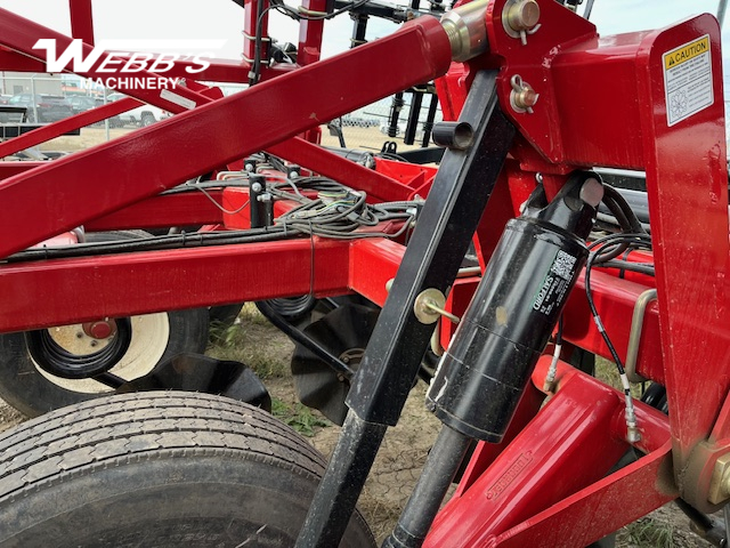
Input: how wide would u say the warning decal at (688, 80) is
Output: Approximately 0.3 feet.
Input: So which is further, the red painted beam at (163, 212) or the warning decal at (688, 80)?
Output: The red painted beam.
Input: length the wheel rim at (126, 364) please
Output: Approximately 1.4 feet.
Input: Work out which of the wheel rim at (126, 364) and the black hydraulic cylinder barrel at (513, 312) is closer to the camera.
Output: The black hydraulic cylinder barrel.
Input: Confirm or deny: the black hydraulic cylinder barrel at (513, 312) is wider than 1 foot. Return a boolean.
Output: False
